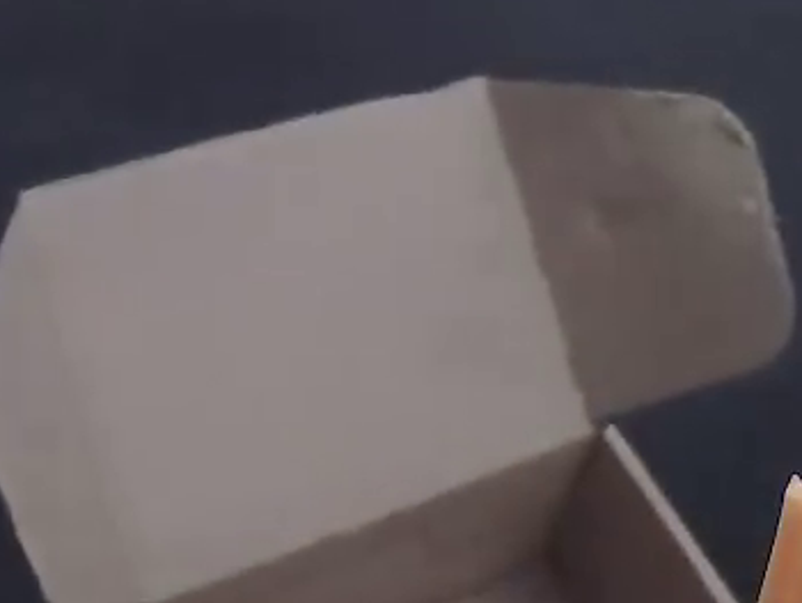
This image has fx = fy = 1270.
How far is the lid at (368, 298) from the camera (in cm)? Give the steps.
Real span ≈ 12.4 cm
Edges: (293, 121), (448, 486)
Apparent span = √((448 - 293)² + (486 - 121)²) = 397 px
Distance from the camera = focal length · real span / apparent span = 1270 · 12.4 / 397 = 39.7 cm
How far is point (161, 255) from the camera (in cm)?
37.1
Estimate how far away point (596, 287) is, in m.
0.400
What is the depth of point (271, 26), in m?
0.696
